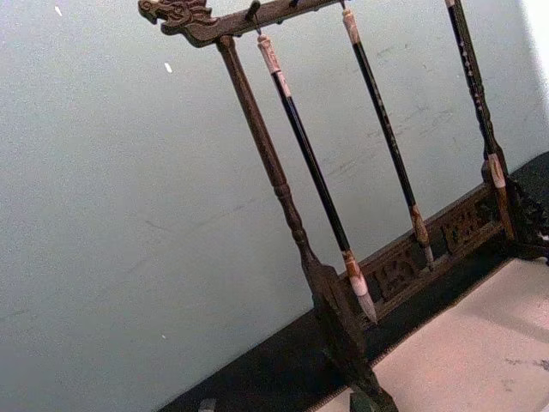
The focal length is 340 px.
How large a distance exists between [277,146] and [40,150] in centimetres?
25.1

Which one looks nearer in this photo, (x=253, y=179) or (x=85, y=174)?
(x=85, y=174)

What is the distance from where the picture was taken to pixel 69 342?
1.191ft

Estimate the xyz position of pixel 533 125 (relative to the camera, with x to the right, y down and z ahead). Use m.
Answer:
(0.430, -0.125, 0.557)

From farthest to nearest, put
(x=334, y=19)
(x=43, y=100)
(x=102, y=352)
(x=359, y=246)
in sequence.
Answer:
(x=359, y=246) → (x=334, y=19) → (x=102, y=352) → (x=43, y=100)

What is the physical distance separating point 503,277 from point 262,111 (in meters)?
0.309

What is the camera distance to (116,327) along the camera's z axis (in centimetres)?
37.7

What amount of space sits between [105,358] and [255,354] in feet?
0.551

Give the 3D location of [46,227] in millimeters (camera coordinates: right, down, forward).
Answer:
(-236, 27, 345)

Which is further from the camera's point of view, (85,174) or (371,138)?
(371,138)

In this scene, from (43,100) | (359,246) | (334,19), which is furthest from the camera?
(359,246)

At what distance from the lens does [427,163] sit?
0.494 m

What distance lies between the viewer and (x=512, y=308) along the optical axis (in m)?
0.291

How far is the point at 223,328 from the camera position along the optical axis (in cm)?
41.8

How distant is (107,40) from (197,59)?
0.300 ft

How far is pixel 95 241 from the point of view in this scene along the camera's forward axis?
14.22 inches

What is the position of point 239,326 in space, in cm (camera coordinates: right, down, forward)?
(-4.6, 15.8, 42.5)

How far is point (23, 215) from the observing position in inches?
13.26

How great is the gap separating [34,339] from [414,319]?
1.274ft

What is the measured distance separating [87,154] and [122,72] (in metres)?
0.093

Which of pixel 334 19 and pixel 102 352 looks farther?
pixel 334 19

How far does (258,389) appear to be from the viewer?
0.338 meters

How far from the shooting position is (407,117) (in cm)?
47.4
